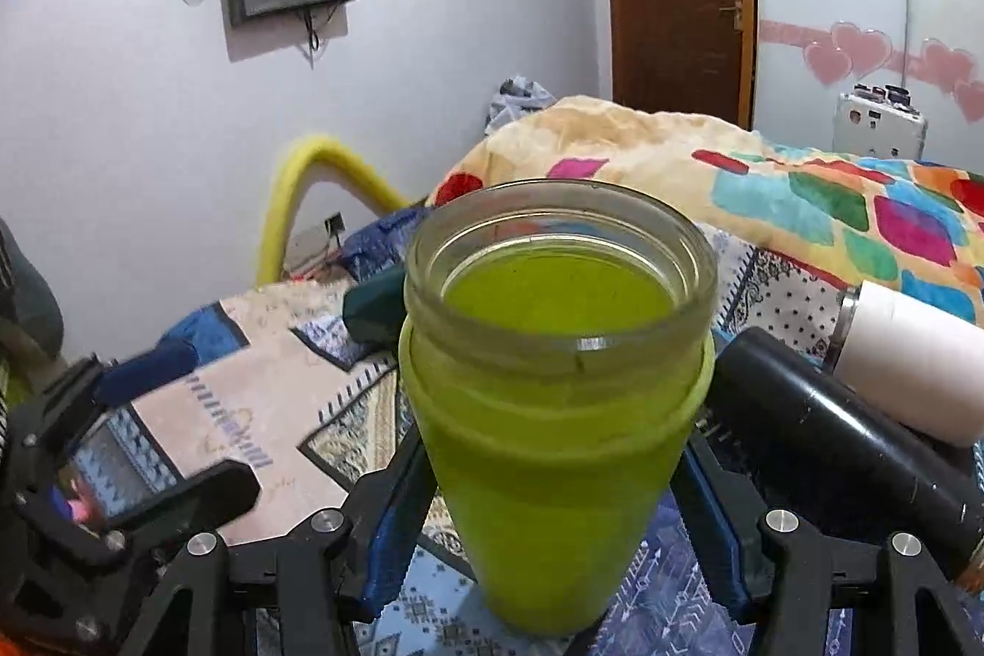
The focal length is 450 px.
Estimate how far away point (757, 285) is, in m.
0.504
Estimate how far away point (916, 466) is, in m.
0.154
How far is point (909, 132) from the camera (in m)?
1.119
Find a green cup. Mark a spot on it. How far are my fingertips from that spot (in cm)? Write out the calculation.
Where the fingertips would meet: at (553, 446), depth ≈ 12.9 cm
Green cup: at (556, 422), depth ≈ 6.7 cm
Forward = object depth - fingertip depth = 6.7 - 12.9 = -6.2 cm
Right of the fingertips ≈ 0.0 cm
Down from the fingertips ≈ -2.1 cm
Straight-line distance = sqrt(forward^2 + right^2 + down^2) = sqrt((-6.2)^2 + 0.0^2 + (-2.1)^2) = 6.5 cm
